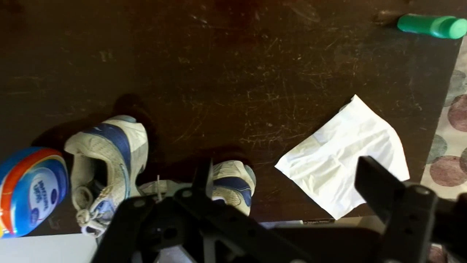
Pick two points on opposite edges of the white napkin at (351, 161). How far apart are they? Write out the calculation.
True span ≈ 19.7 cm
Edge pixels: (310, 197), (392, 127)
Span in the image = sqrt((392 - 310)^2 + (197 - 127)^2) = 108 px
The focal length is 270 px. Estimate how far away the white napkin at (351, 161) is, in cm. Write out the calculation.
Depth = focal length * true span / span in the image = 270 * 19.7 / 108 = 49.2 cm
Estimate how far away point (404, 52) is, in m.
0.420
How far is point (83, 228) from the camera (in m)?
0.396
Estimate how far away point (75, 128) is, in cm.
46.9
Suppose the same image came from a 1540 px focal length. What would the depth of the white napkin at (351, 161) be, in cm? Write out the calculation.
Depth = focal length * true span / span in the image = 1540 * 19.7 / 108 = 280.9 cm
